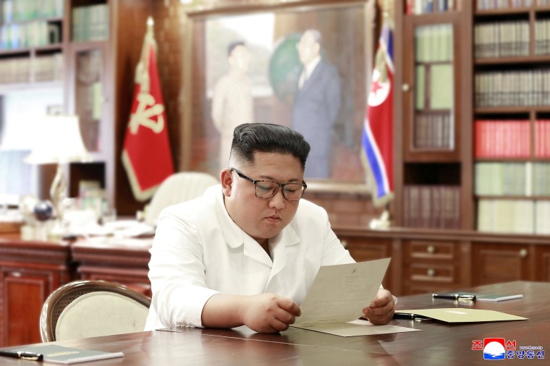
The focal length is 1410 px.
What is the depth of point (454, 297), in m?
4.177
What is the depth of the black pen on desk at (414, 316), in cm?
354.6
